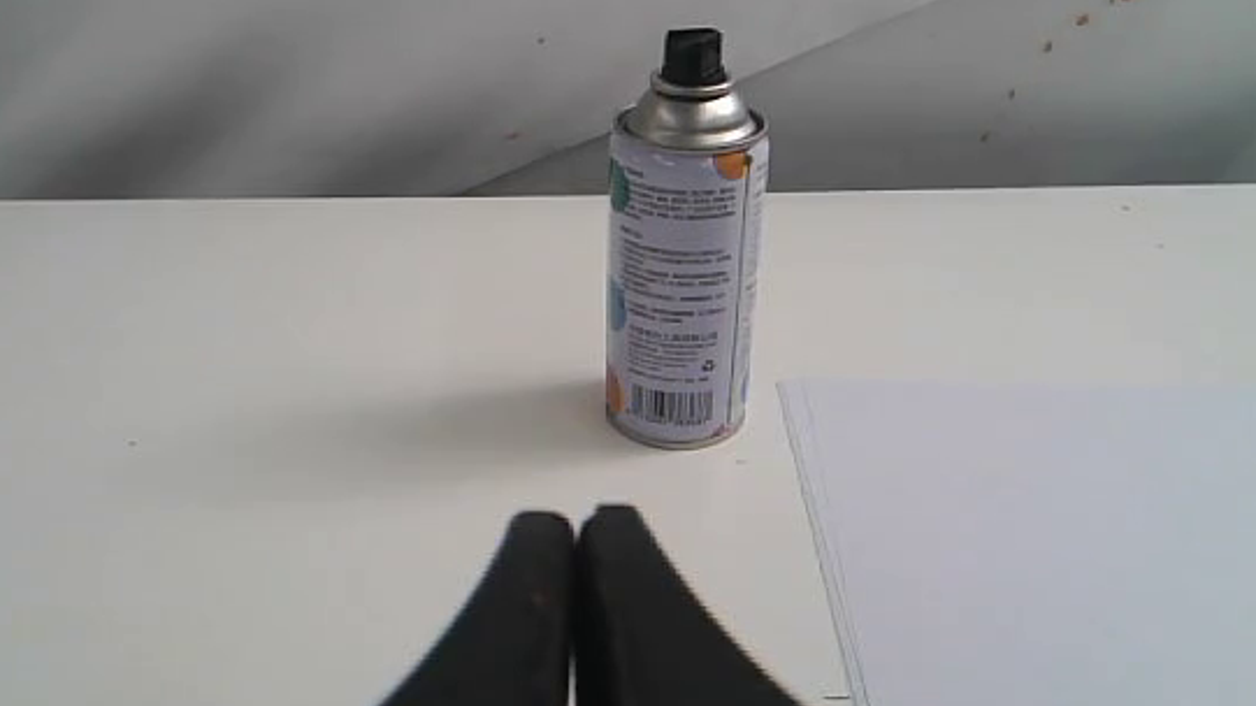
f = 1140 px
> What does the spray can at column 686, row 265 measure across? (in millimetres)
58 millimetres.
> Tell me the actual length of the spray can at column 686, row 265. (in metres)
0.166 metres.
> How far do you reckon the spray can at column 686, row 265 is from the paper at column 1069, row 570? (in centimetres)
17.2 centimetres.
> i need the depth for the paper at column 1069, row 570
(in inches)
15.8 inches.
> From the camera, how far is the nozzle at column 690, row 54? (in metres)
0.417 metres.
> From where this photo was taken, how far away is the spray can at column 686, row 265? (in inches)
17.2 inches.
